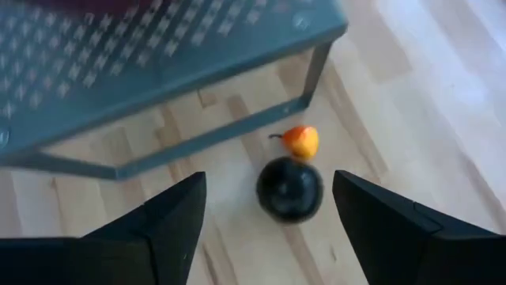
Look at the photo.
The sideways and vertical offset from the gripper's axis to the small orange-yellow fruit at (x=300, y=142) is 3.3 centimeters right and 2.6 centimeters down.
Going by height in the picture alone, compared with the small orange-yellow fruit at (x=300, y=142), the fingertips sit lower.
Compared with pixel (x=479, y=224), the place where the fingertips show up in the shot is higher.
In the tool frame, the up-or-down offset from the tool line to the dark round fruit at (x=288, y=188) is 5.1 centimeters down.
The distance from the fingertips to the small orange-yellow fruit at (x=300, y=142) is 12.8 centimeters.
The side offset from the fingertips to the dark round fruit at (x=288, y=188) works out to 1.9 centimeters right.
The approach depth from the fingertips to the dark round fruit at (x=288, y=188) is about 8.4 centimeters.
